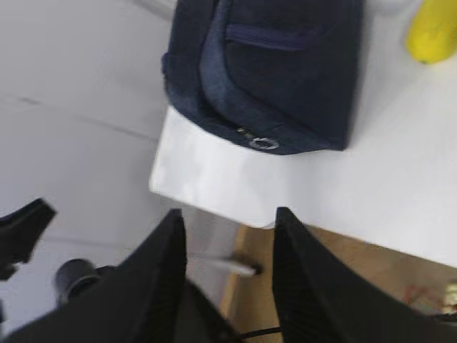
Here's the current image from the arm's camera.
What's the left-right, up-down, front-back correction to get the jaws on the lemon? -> right 19.5 cm; up 4.3 cm; forward 23.9 cm
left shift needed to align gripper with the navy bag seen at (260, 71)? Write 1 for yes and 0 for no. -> 0
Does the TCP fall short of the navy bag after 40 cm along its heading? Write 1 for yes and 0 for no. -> 0
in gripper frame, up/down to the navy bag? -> up 0.9 cm
